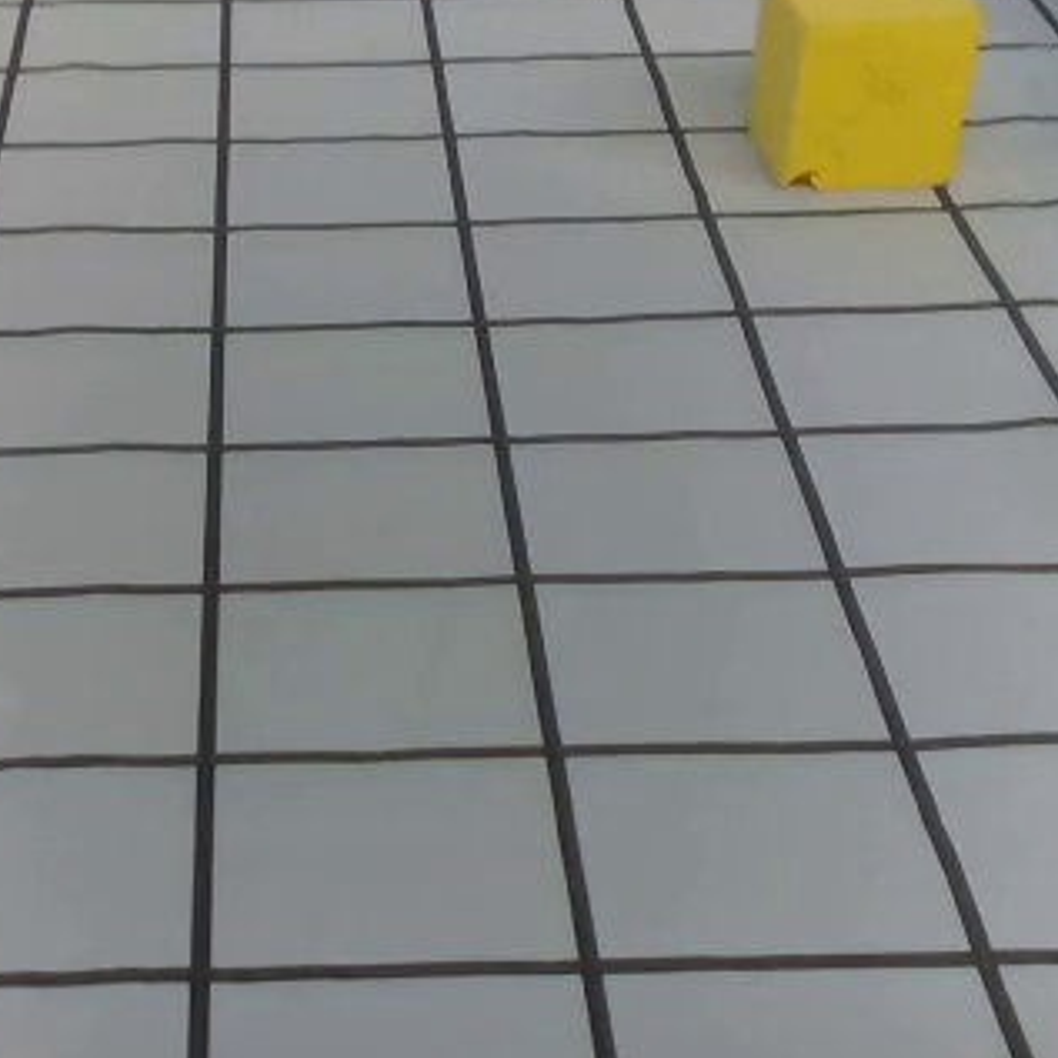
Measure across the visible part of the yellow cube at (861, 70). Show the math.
Physical size ≈ 4.6 cm
Edges: (752, 70), (972, 70)
Size in pixels = 972 - 752 = 220 px
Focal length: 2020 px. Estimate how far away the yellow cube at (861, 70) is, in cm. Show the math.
Depth = focal length × physical size / size in pixels = 2020 × 4.6 / 220 = 42.2 cm
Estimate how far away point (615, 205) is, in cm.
42.4
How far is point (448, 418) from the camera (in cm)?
36.1
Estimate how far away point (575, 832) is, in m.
0.28
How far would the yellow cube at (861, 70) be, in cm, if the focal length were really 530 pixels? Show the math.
Depth = focal length × physical size / size in pixels = 530 × 4.6 / 220 = 11.1 cm
